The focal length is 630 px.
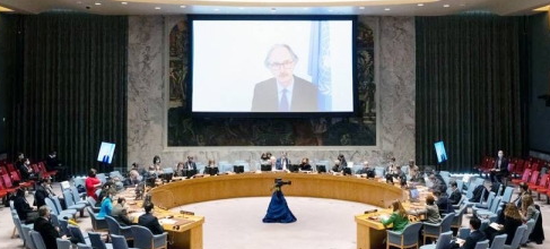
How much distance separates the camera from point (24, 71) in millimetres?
21445

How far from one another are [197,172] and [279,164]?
252 cm

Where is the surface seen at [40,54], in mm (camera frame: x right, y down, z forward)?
(-7892, -2334, 21435)

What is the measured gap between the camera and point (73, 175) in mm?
21565

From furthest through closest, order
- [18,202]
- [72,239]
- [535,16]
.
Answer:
[535,16]
[18,202]
[72,239]

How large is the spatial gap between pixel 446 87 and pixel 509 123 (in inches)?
101

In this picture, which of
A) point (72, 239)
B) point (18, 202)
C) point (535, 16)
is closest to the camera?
point (72, 239)

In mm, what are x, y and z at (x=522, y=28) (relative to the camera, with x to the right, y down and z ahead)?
(8593, -3316, 21815)

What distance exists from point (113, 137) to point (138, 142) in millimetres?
844

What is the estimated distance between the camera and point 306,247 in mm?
12292

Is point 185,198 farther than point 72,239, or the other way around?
point 185,198

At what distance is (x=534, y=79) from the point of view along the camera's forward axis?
2163 centimetres

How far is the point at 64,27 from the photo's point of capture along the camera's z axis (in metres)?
21.4

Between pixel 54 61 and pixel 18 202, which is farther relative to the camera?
pixel 54 61

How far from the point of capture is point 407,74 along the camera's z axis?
858 inches

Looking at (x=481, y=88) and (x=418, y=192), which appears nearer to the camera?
(x=418, y=192)

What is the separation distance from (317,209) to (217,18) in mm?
8003

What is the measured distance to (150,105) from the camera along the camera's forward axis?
21.5 m

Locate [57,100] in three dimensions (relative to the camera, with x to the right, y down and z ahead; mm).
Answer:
(-7361, -820, 21532)

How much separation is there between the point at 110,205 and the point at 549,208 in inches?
419

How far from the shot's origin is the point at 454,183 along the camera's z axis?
13.7 meters

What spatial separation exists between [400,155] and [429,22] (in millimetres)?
4718

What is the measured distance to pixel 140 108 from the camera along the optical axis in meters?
21.6
